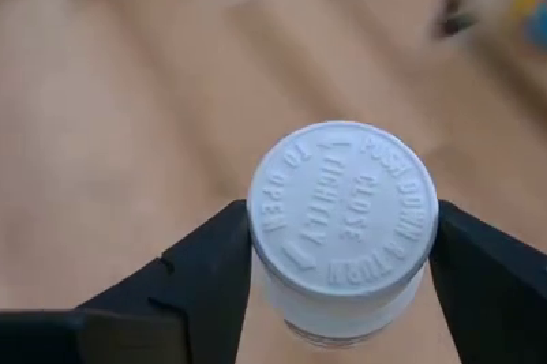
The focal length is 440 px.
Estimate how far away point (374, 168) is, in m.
0.10
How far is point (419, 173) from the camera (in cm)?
10.1
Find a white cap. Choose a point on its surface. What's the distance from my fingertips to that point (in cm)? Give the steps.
Where the fingertips would meet: at (346, 216), depth ≈ 10.9 cm
White cap: at (343, 205), depth ≈ 9.8 cm
Forward = object depth - fingertip depth = 9.8 - 10.9 = -1.1 cm
Right of the fingertips ≈ -0.2 cm
Down from the fingertips ≈ -0.4 cm
Total distance = sqrt(forward^2 + right^2 + down^2) = sqrt((-1.1)^2 + (-0.2)^2 + (-0.4)^2) = 1.2 cm
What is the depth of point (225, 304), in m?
0.08
